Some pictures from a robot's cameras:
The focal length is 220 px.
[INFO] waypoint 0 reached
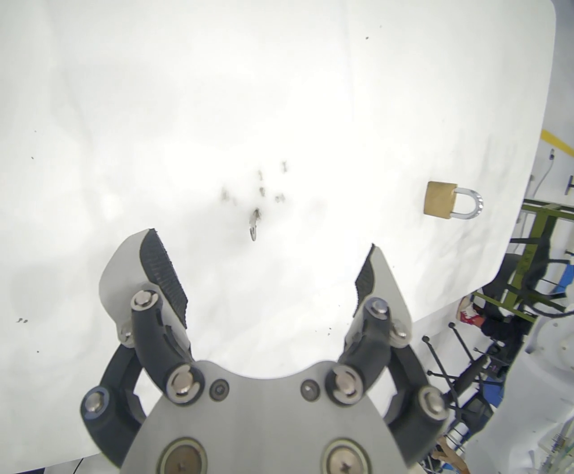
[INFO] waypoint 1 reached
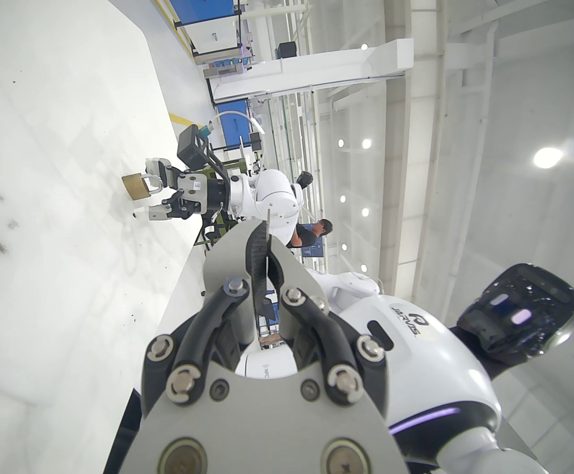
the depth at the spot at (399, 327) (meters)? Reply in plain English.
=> The range from the camera to the spot at (399, 327) is 0.374 metres.
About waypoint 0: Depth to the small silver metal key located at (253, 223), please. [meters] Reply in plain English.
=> The camera is separated from the small silver metal key located at (253, 223) by 0.186 metres.
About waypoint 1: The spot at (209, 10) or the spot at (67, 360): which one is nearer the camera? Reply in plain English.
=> Comparing how far the spot at (209, 10) and the spot at (67, 360) are from the camera, the nearer is the spot at (67, 360).
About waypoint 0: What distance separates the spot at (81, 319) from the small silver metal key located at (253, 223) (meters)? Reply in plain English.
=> A straight line from the spot at (81, 319) to the small silver metal key located at (253, 223) would be 0.153 metres long.
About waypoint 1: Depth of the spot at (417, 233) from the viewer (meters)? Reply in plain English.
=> The spot at (417, 233) lies at roughly 3.723 metres from the camera.
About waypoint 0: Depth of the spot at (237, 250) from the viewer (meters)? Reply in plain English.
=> The distance between the lens and the spot at (237, 250) is 0.192 metres.
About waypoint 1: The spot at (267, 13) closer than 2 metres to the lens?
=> No
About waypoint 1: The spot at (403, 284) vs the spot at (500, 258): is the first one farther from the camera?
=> Yes
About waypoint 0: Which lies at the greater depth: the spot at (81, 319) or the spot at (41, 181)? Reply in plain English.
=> Of the pair the spot at (81, 319) and the spot at (41, 181), the one farther out is the spot at (81, 319).
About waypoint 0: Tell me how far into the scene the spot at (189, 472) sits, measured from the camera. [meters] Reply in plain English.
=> From the lens, the spot at (189, 472) is about 0.043 metres away.
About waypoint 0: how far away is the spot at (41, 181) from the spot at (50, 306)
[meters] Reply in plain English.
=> Measured point to point, the spot at (50, 306) and the spot at (41, 181) are 0.090 metres apart.
